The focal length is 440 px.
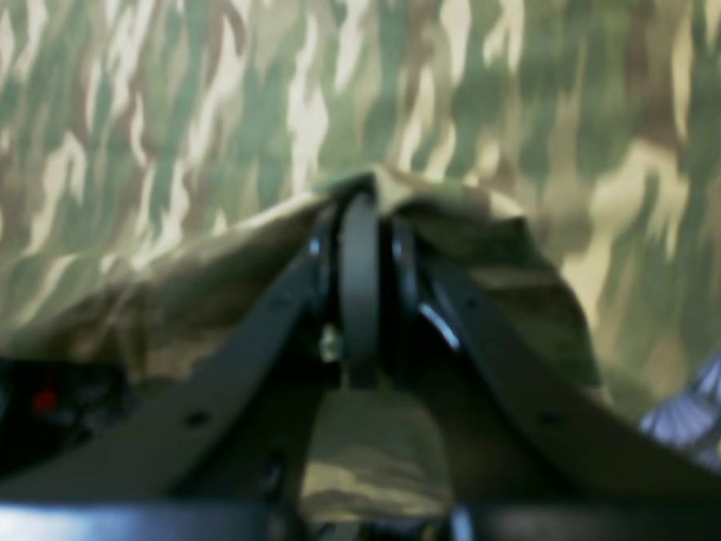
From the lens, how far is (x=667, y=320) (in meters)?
0.15

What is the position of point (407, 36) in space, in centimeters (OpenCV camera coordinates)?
(2.2, -10.6, 20.0)

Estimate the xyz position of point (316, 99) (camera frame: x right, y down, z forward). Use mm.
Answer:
(-21, -83, 215)

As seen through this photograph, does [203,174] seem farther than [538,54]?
Yes

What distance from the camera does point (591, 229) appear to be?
0.523 ft

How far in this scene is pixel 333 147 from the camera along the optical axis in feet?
0.70

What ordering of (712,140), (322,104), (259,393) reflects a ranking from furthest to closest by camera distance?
(322,104) > (712,140) > (259,393)

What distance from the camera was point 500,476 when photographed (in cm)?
5.8

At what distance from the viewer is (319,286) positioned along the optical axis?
90 mm

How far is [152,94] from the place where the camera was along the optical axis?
23.6 centimetres

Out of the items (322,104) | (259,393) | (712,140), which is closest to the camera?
(259,393)

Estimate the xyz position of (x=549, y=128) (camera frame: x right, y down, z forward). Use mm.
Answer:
(75, -56, 171)

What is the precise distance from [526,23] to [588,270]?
0.347 feet

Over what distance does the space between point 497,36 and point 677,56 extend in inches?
2.66

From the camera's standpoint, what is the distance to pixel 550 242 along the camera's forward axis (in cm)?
16.3

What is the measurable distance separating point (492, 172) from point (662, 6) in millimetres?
90

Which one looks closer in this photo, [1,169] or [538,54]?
[538,54]

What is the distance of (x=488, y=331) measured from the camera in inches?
2.95

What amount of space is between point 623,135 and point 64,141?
0.908 ft

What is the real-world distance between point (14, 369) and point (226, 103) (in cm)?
19.2

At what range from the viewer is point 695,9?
6.26 inches

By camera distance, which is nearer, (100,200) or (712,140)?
(712,140)

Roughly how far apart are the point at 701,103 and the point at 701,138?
13mm
